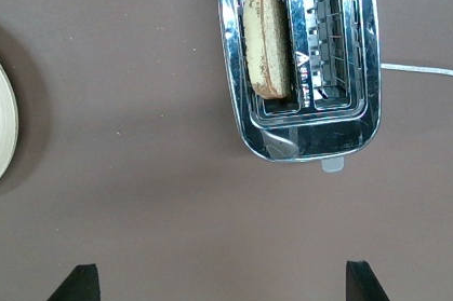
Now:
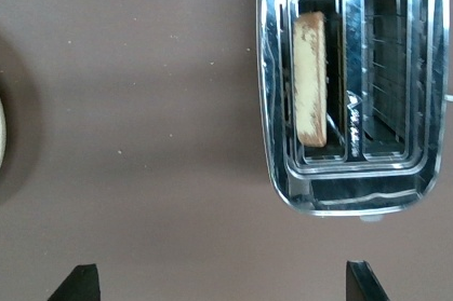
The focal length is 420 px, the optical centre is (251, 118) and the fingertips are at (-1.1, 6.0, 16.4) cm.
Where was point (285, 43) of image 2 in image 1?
[241, 15]
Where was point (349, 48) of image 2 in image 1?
[294, 15]
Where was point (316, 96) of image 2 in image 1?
[262, 51]
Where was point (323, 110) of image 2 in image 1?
[273, 65]
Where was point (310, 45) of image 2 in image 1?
[256, 11]
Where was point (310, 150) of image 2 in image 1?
[271, 106]
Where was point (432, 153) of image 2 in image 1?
[373, 101]
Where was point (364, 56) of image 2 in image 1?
[309, 23]
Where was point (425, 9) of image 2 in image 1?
out of view
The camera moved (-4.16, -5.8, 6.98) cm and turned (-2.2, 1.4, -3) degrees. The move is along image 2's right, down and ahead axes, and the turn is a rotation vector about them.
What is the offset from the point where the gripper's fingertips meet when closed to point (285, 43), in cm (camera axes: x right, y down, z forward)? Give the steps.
Same point in image 1: (241, 15)
Lens distortion: small
Without the rotation = (241, 15) rotated by (2.2, -1.4, 3) degrees = (236, -3)
Disparity in x = 236 - 285 = -49 px
Pixels from centre = 236 - 251 = -15 px
Depth = (focal length × move right - pixels from centre × move ahead) / disparity = (420 × (-4.16) - (-15) × 6.98) / (-49) = (-1747.2 - (-104.7)) / (-49) = -1642.5 / (-49) = 33.5 cm
Right of the camera = (x - centre x) × depth / focal length = (285 - 251) × 33.5 / 420 = 2.7 cm
Down from the camera = (y - centre y) × depth / focal length = (43 - 118) × 33.5 / 420 = -6.0 cm
From the fingertips = (right, down, depth) - fingertips = (2.7, -6.0, 33.5) - (-1.1, 6.0, 16.4) = (3.8, -12.0, 17.1) cm
Would the fingertips close on that exact spot? no
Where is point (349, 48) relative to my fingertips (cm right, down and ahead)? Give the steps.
Same point in image 1: (294, 15)
Lens distortion: small
Without the rotation = (294, 15) rotated by (2.2, -1.4, 3) degrees = (290, 0)
Disparity in x = 290 - 349 = -59 px
Pixels from centre = 290 - 251 = 39 px
Depth = (focal length × move right - pixels from centre × move ahead) / disparity = (420 × (-4.16) - 39 × 6.98) / (-59) = (-1747.2 - 272.22) / (-59) = -2019.42 / (-59) = 34.2 cm
Right of the camera = (x - centre x) × depth / focal length = (349 - 251) × 34.2 / 420 = 8.0 cm
Down from the camera = (y - centre y) × depth / focal length = (48 - 118) × 34.2 / 420 = -5.7 cm
From the fingertips = (right, down, depth) - fingertips = (8.0, -5.7, 34.2) - (-1.1, 6.0, 16.4) = (9.1, -11.7, 17.8) cm
Would the fingertips close on that exact spot? no
